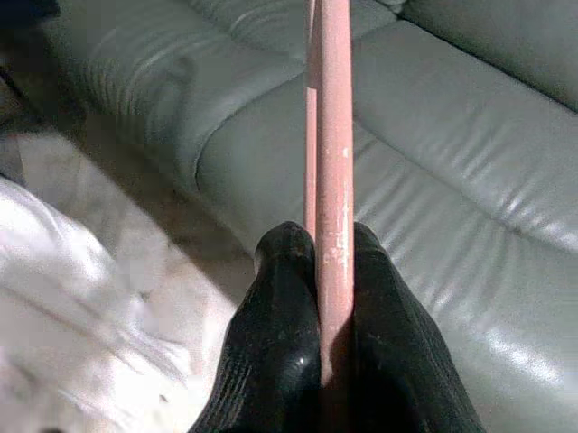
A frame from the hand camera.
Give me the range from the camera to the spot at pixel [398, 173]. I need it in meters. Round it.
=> About 0.49 meters
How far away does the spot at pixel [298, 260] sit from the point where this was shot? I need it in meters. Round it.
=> About 0.07 meters
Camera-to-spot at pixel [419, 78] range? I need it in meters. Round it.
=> About 0.61 meters
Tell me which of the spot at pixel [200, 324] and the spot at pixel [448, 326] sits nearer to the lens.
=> The spot at pixel [448, 326]
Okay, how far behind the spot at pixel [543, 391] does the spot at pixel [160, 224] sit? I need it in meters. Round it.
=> About 0.51 meters
